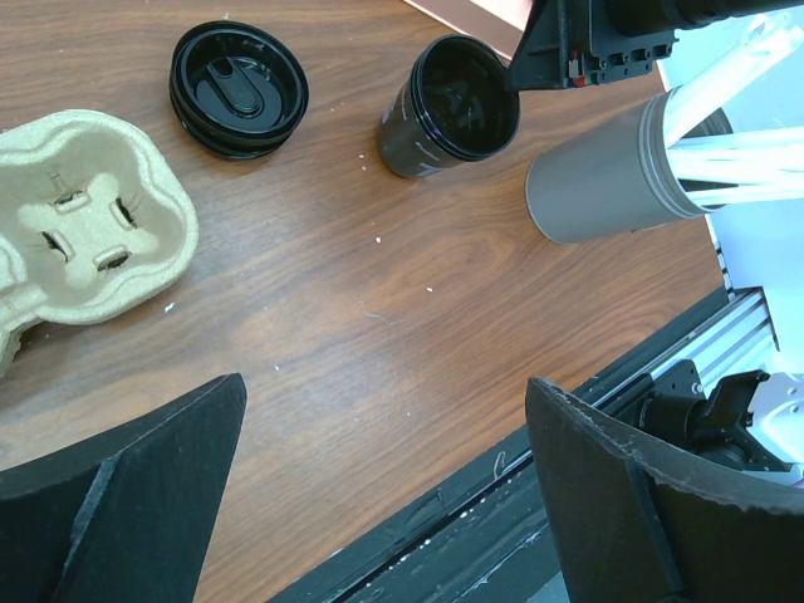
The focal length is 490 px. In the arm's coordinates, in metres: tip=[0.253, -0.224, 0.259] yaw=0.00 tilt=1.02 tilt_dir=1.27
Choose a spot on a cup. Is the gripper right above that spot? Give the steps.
Cup: pixel (454, 116)
Going straight down, the gripper lands at: (249, 370)
Offset right in the picture ~ 0.145 m
Offset up in the picture ~ 0.209 m
Picture right, in the arm's axes = (cos(yaw), sin(yaw)) = (cos(0.00), sin(0.00)) = (1.000, 0.000)
Picture up, in the arm's axes = (-sin(yaw), cos(yaw)) = (0.000, 1.000)
Move = offset right * picture right + offset up * picture up = 0.145 * (1.000, 0.000) + 0.209 * (0.000, 1.000) = (0.145, 0.209) m
Goal = tip + move = (0.253, -0.224) + (0.145, 0.209) = (0.398, -0.015) m
Length of the move = sqrt(0.145**2 + 0.209**2) = 0.254 m
Lined up (within 0.02 m)? 0.254 >= 0.02, so no
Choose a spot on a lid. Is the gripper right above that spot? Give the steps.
Lid: pixel (239, 84)
Going straight down, the gripper lands at: (249, 370)
Offset right in the picture ~ -0.022 m
Offset up in the picture ~ 0.203 m
Picture right, in the arm's axes = (cos(yaw), sin(yaw)) = (cos(0.00), sin(0.00)) = (1.000, 0.000)
Picture up, in the arm's axes = (-sin(yaw), cos(yaw)) = (0.000, 1.000)
Move = offset right * picture right + offset up * picture up = -0.022 * (1.000, 0.000) + 0.203 * (0.000, 1.000) = (-0.022, 0.203) m
Goal = tip + move = (0.253, -0.224) + (-0.022, 0.203) = (0.231, -0.021) m
Length of the move = sqrt((-0.022)**2 + 0.203**2) = 0.204 m
Lined up (within 0.02 m)? 0.204 >= 0.02, so no
